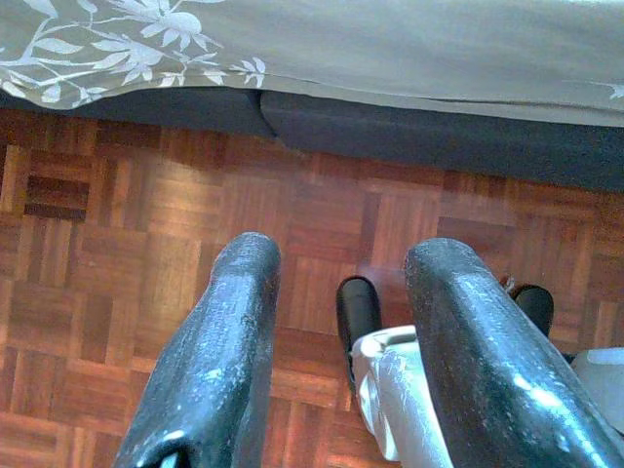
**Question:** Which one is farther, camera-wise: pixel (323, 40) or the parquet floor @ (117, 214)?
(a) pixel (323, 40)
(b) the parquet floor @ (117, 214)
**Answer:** b

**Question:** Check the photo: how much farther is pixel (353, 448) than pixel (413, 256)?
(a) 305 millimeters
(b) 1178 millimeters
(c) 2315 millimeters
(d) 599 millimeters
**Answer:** d

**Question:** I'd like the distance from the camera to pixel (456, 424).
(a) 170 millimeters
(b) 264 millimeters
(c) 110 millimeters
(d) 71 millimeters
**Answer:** d

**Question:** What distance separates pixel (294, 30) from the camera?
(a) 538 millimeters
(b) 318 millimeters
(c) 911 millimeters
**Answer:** b

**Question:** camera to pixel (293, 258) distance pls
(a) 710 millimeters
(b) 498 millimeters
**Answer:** a

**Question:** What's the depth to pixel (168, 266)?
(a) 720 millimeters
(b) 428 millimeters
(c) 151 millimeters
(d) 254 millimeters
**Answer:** a

